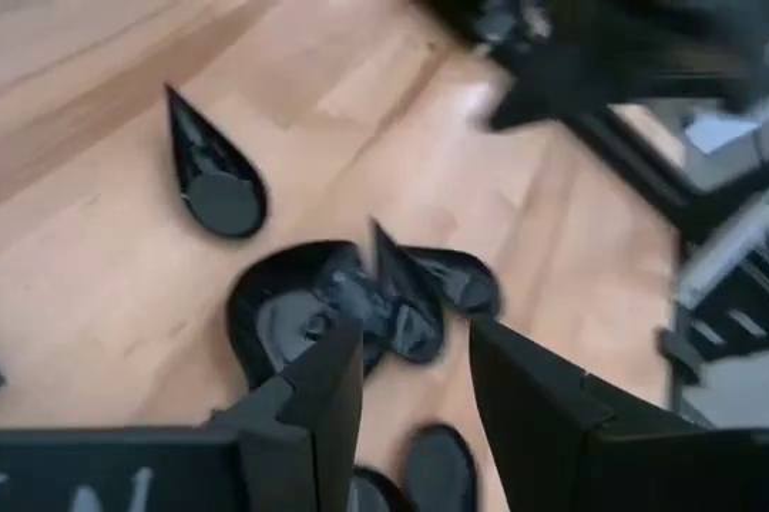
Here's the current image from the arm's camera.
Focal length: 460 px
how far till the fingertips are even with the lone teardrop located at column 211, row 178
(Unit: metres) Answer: ~0.169m
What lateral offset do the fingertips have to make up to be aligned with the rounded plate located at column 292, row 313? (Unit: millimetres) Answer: Left by 55mm
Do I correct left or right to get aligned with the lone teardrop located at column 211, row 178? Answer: Left
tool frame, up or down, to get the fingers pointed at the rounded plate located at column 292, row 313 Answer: Down
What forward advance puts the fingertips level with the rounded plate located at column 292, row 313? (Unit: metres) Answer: ~0.120m
